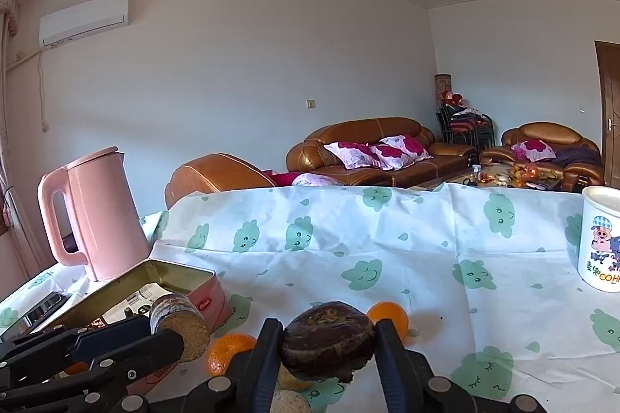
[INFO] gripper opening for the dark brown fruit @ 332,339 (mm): 34
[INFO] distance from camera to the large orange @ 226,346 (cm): 19.8
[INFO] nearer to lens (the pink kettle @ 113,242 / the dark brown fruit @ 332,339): dark brown fruit
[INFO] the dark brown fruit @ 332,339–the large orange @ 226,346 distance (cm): 12.5
